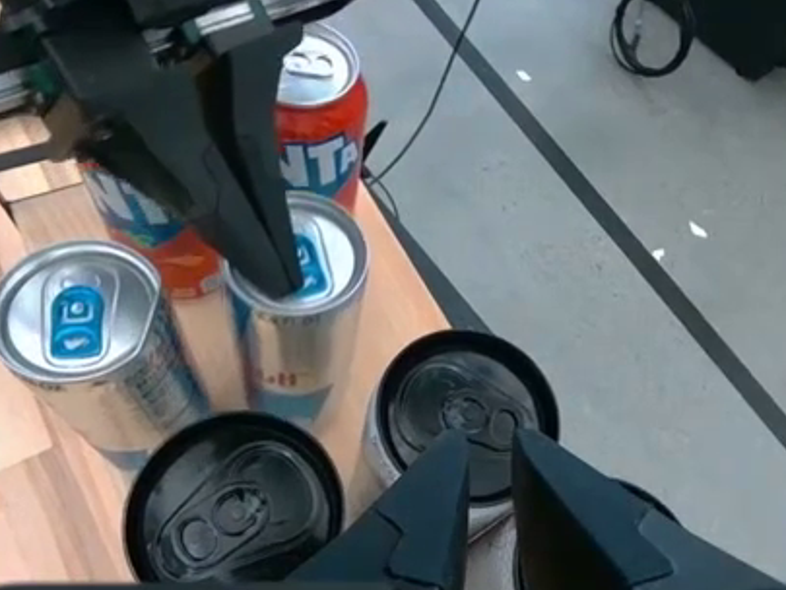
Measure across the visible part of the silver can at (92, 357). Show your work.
Physical size ≈ 4.8 cm
Opposite edges: (48, 402), (159, 291)
Size in pixels = √((159 − 48)² + (402 − 291)²) = 157 px
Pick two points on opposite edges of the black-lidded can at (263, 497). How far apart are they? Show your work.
Physical size ≈ 5.3 cm
Opposite edges: (129, 497), (342, 497)
Size in pixels = 342 − 129 = 213 px
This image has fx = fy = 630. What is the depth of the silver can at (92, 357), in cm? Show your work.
Depth = focal length × physical size / size in pixels = 630 × 4.8 / 157 = 19.3 cm
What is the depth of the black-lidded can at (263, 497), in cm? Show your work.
Depth = focal length × physical size / size in pixels = 630 × 5.3 / 213 = 15.7 cm
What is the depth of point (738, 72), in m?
2.187
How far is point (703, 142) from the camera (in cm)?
199.5
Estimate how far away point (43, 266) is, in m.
0.202
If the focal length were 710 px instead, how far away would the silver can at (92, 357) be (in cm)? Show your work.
Depth = focal length × physical size / size in pixels = 710 × 4.8 / 157 = 21.7 cm
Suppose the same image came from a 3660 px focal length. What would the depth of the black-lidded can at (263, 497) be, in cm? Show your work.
Depth = focal length × physical size / size in pixels = 3660 × 5.3 / 213 = 91.1 cm
